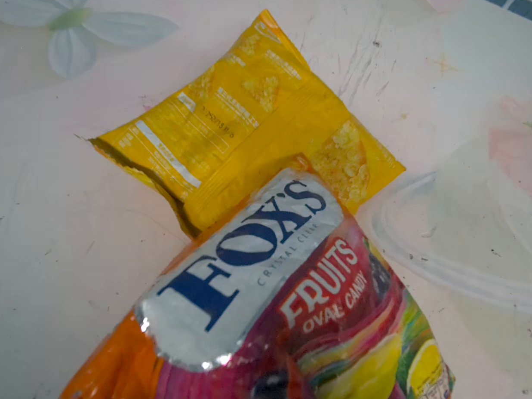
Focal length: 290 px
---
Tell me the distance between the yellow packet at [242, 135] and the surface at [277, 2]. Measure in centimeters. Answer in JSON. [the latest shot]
{"value_cm": 17.3}
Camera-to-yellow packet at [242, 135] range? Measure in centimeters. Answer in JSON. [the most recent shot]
{"value_cm": 15.1}
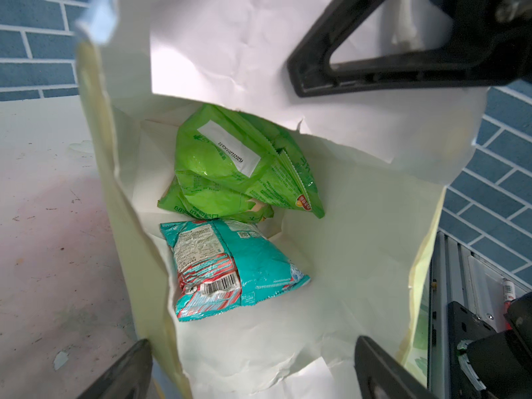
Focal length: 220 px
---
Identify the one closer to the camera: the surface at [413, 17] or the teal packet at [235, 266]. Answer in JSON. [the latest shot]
{"value": "surface at [413, 17]"}
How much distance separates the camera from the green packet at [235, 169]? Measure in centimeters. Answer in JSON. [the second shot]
{"value_cm": 19.8}
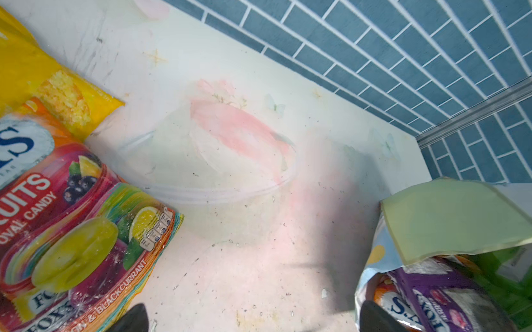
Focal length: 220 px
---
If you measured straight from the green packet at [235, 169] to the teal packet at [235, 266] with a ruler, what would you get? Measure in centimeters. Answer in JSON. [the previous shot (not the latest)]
{"value_cm": 8.1}
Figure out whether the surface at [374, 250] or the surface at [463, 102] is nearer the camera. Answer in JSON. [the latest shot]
{"value": "surface at [374, 250]"}
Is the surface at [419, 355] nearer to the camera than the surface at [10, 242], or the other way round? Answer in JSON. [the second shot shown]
{"value": "surface at [10, 242]"}
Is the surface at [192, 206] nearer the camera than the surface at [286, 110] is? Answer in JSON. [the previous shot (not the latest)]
{"value": false}
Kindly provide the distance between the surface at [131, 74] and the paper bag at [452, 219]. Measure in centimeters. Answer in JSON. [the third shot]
{"value_cm": 39.5}
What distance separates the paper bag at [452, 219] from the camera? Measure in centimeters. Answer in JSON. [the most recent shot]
{"value_cm": 24.1}
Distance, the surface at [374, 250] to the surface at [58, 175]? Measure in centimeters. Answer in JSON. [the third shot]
{"value_cm": 31.6}
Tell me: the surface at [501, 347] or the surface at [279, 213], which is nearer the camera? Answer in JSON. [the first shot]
{"value": "surface at [279, 213]"}
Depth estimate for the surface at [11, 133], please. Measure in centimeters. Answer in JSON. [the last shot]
{"value_cm": 13.8}
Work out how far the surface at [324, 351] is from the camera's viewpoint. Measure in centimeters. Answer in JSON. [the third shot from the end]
{"value_cm": 8.0}
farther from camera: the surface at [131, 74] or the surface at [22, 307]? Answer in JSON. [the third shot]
{"value": "surface at [131, 74]"}
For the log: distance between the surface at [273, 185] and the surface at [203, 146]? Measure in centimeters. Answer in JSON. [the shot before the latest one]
{"value_cm": 7.1}
